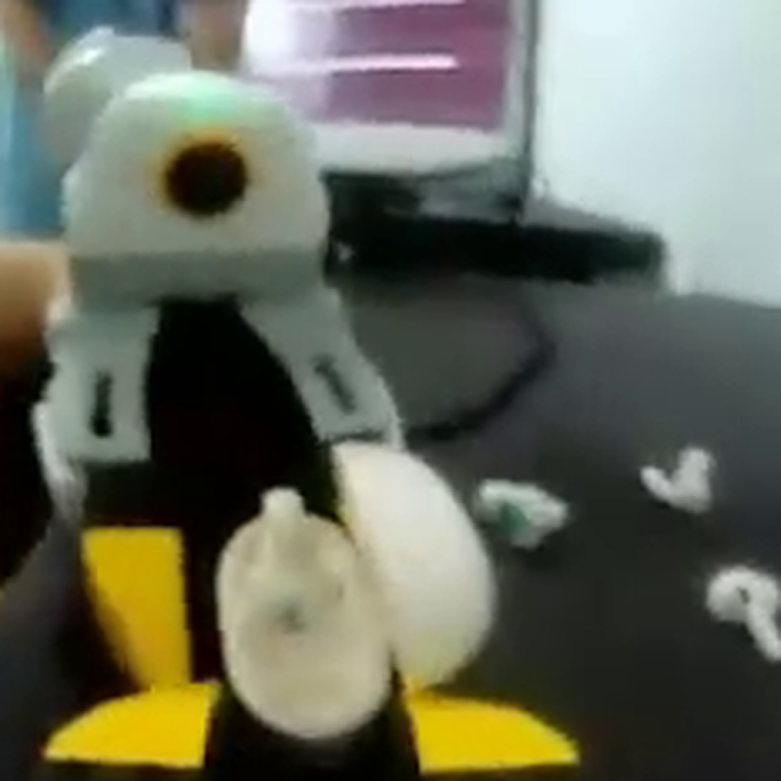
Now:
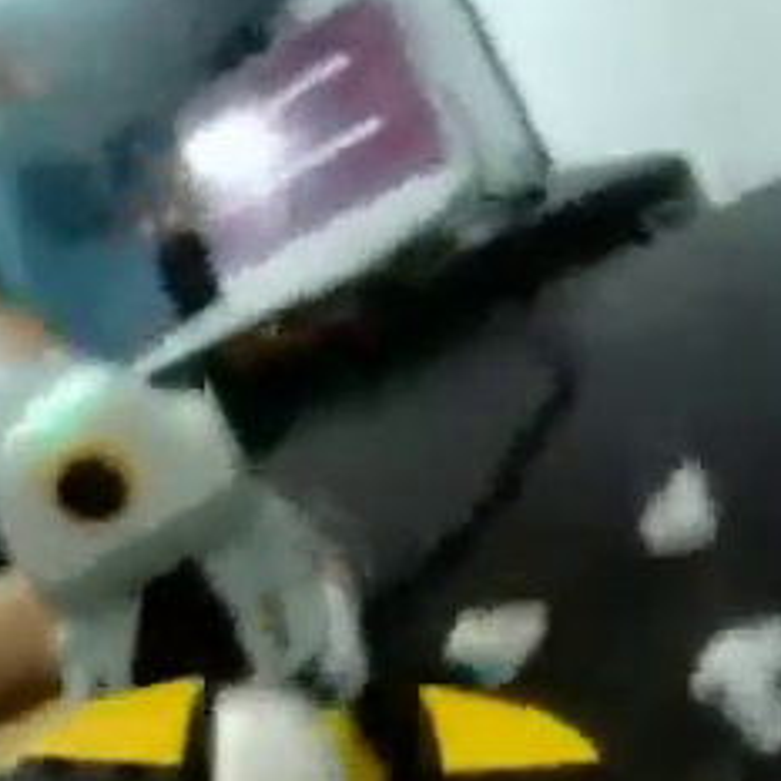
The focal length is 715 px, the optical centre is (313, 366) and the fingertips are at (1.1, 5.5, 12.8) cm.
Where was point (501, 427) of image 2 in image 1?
[496, 358]
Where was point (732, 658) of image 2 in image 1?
[747, 584]
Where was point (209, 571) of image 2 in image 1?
[250, 318]
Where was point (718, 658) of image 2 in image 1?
[733, 582]
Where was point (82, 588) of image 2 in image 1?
[122, 271]
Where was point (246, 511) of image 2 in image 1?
[312, 280]
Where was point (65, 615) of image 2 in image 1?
[77, 293]
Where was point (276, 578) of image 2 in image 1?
[338, 349]
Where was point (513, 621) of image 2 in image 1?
[541, 500]
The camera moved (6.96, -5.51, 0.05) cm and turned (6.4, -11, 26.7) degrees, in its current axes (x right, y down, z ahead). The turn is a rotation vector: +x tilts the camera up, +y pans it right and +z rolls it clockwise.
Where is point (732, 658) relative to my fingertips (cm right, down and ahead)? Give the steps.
In image 1: (747, 584)
Lens distortion: too large to triangulate
Depth by eye ≈ 13.3 cm
Right of the camera ≈ 9.6 cm
Down from the camera ≈ 6.7 cm
From the fingertips = (right, down, depth) − fingertips = (9.6, 6.7, 13.3) − (1.1, 5.5, 12.8) = (8.5, 1.2, 0.5) cm
Would the fingertips close on that exact spot? no
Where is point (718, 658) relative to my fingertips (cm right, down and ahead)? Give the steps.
In image 1: (733, 582)
Lens distortion: too large to triangulate
Depth by eye ≈ 13.7 cm
Right of the camera ≈ 9.4 cm
Down from the camera ≈ 6.8 cm
From the fingertips = (right, down, depth) − fingertips = (9.4, 6.8, 13.7) − (1.1, 5.5, 12.8) = (8.3, 1.3, 0.9) cm
Would the fingertips close on that exact spot? no
